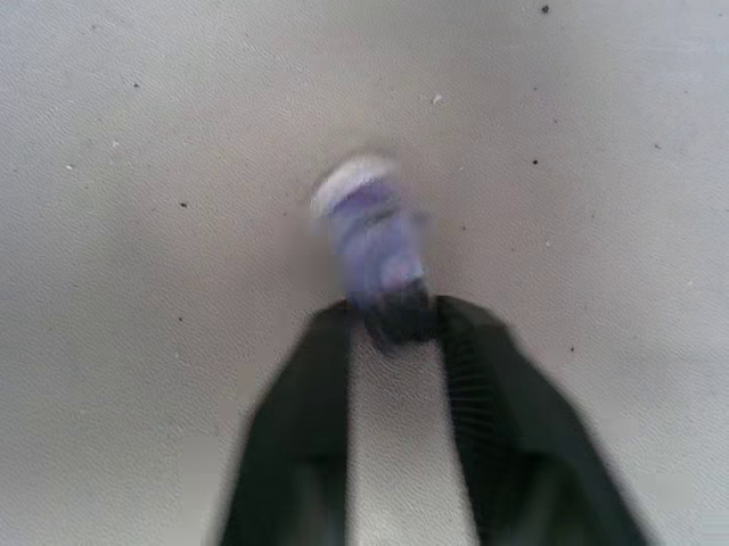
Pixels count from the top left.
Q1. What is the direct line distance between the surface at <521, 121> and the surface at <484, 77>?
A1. about 14 millimeters

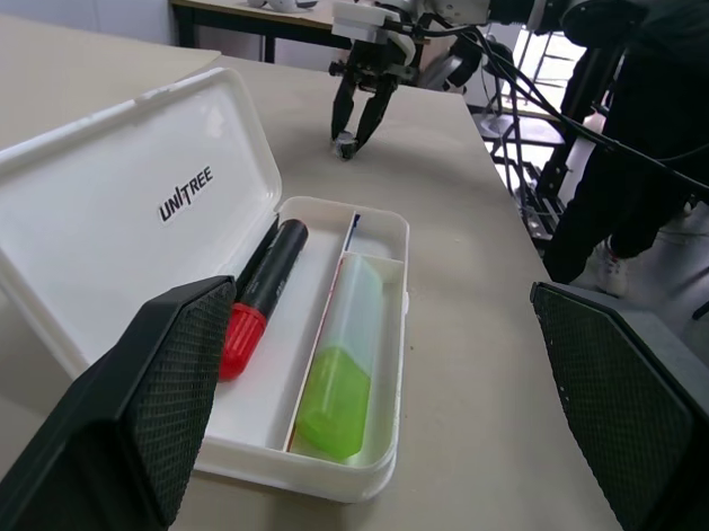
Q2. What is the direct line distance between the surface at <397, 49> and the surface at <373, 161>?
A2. about 96 millimeters

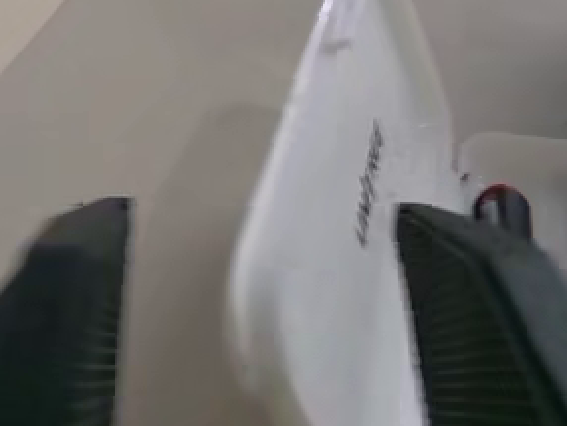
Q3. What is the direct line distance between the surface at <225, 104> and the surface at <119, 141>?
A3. about 49 millimeters

